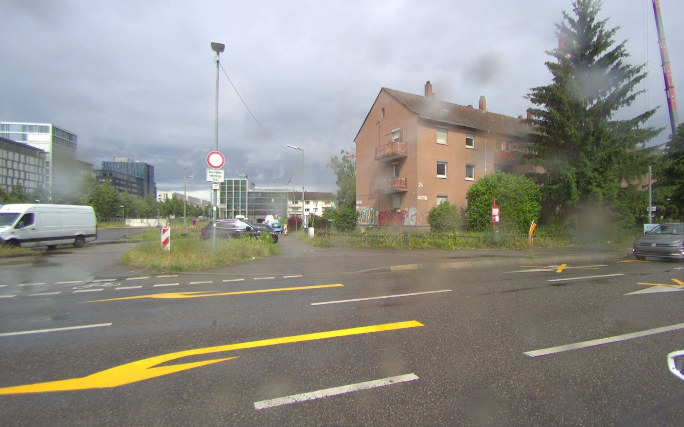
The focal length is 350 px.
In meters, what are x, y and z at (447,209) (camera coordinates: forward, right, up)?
(24.63, 7.25, 0.47)

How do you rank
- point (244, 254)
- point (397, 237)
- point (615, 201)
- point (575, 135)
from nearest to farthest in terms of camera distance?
point (244, 254)
point (397, 237)
point (615, 201)
point (575, 135)

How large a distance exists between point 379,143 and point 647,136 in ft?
64.4

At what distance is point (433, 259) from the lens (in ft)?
35.9

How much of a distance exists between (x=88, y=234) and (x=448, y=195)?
87.7 feet

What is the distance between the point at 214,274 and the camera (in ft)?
38.5

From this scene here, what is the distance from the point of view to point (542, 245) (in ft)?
59.2

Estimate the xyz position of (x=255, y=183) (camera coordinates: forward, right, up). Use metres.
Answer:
(12.56, -3.18, 1.14)

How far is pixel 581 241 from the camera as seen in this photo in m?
20.1

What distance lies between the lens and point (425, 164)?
1130 inches

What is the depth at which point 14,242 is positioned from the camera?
1812 centimetres

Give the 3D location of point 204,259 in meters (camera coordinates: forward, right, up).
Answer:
(11.30, -4.52, -1.36)

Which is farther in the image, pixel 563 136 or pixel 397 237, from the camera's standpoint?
pixel 563 136

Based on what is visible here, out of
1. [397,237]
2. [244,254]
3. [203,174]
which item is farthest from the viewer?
[397,237]

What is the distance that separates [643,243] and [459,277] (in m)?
10.1

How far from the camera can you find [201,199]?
39.6 feet

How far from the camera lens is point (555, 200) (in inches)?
1071

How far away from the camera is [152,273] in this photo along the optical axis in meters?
11.0

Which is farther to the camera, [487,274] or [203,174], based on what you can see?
[203,174]

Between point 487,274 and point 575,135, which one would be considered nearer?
point 487,274

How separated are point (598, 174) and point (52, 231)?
35.3 metres

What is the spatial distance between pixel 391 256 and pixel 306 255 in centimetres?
294

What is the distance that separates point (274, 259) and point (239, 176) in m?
3.21
